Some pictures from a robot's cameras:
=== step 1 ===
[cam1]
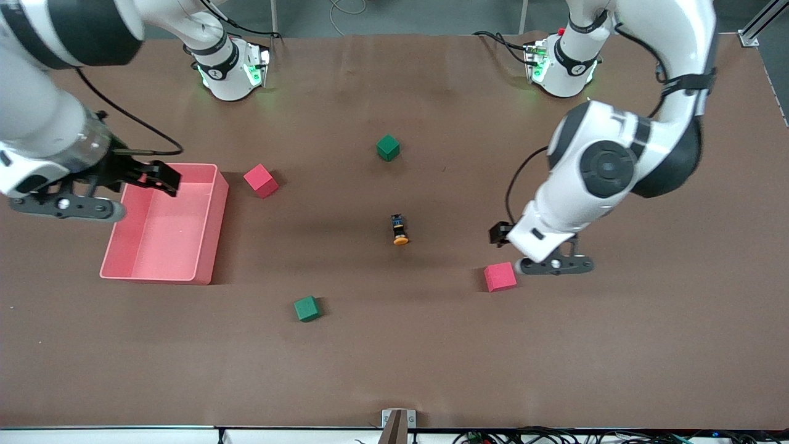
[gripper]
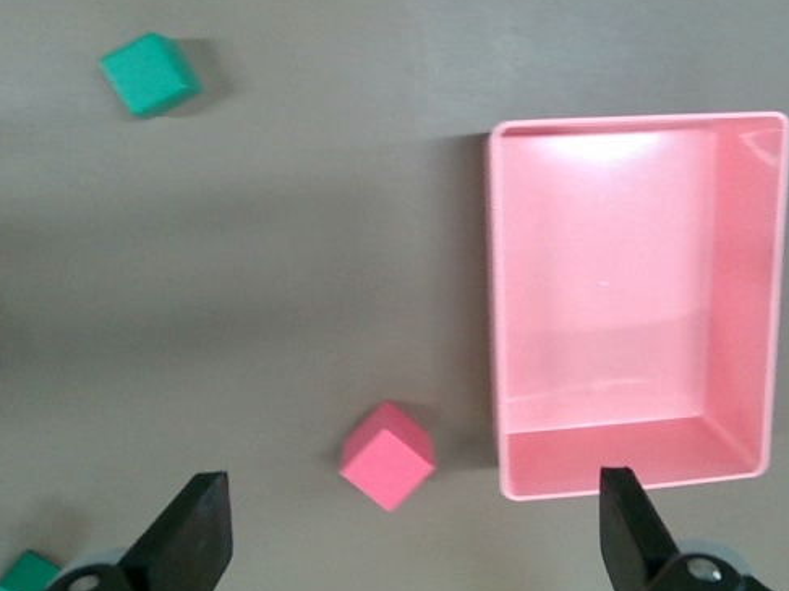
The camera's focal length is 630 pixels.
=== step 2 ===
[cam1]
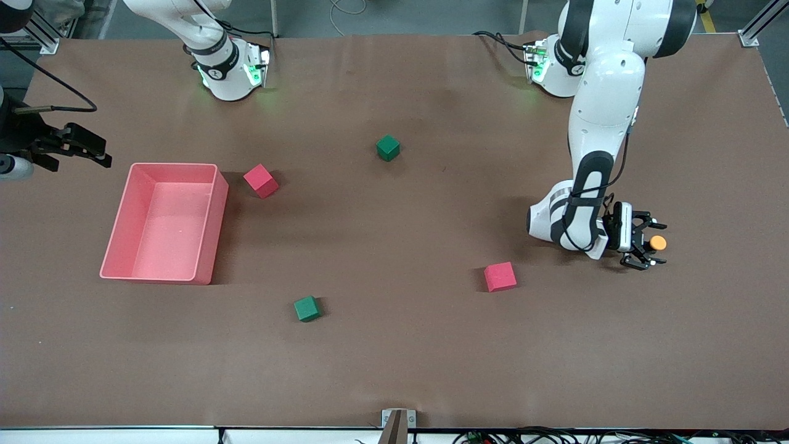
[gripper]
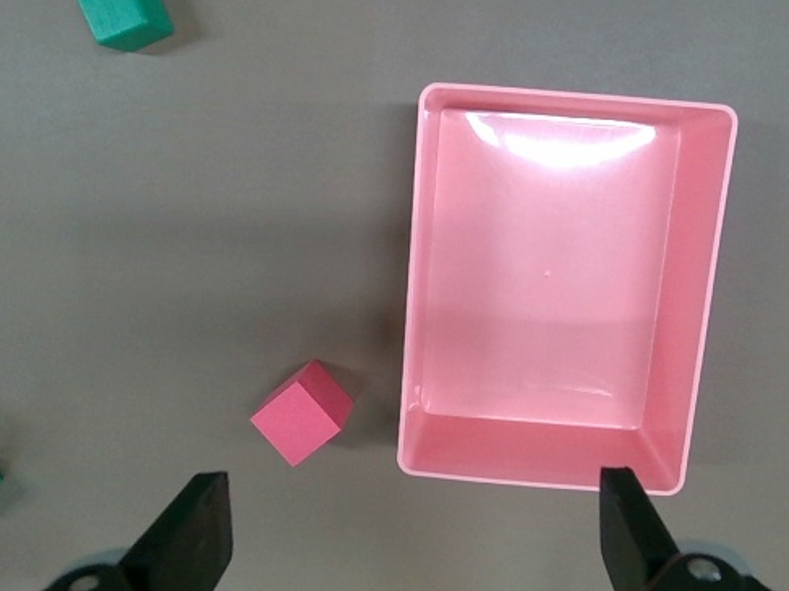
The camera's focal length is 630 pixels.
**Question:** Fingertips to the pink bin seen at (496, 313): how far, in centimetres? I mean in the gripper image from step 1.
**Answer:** 36.8

